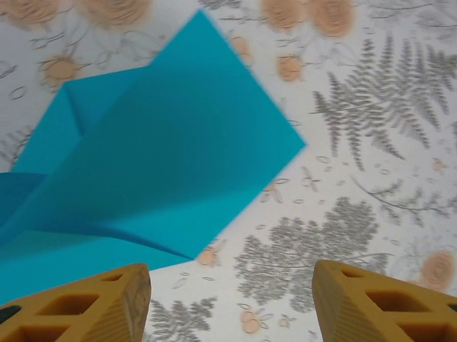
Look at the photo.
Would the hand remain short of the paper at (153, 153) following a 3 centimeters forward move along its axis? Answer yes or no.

yes

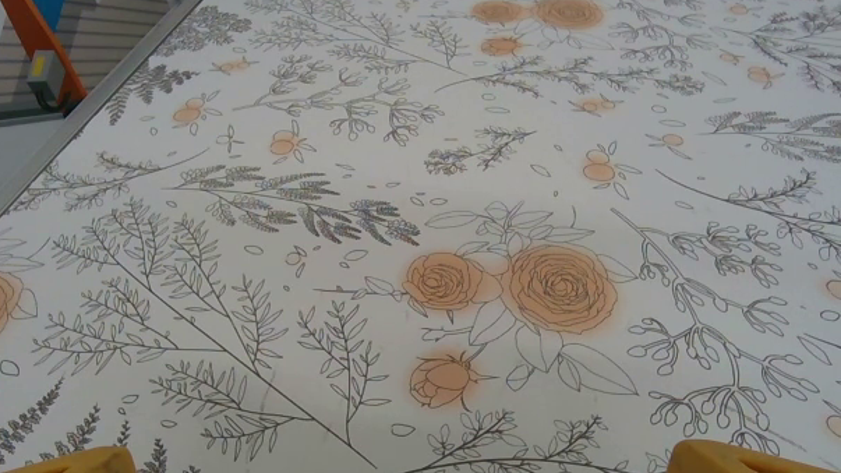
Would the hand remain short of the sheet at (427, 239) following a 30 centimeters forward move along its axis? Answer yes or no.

no

